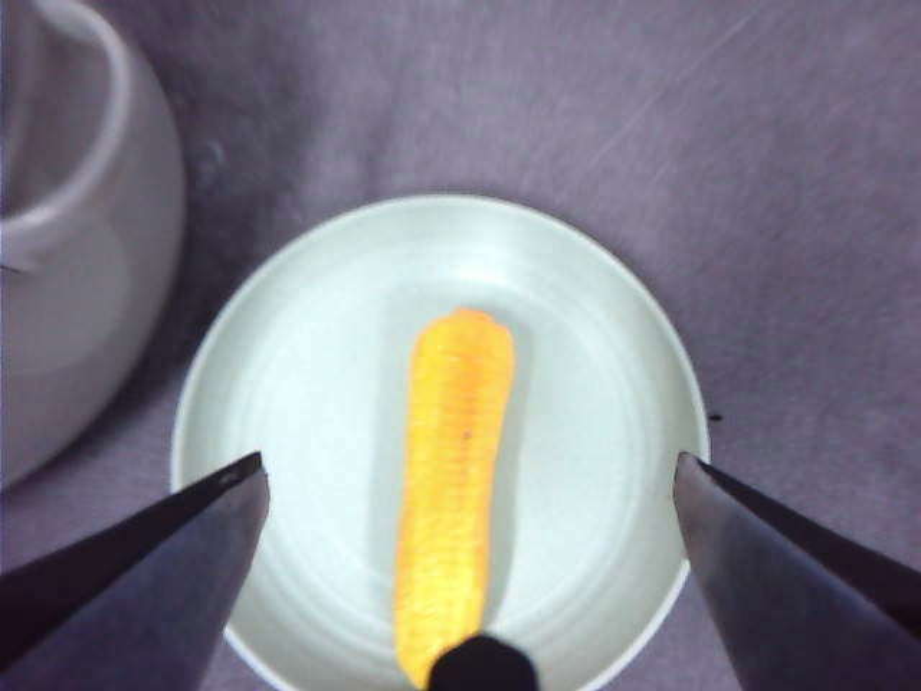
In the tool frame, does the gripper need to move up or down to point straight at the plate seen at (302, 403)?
down
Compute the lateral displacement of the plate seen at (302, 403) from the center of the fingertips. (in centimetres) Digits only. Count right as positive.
-6.9
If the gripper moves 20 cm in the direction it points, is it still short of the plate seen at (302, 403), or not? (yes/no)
No.
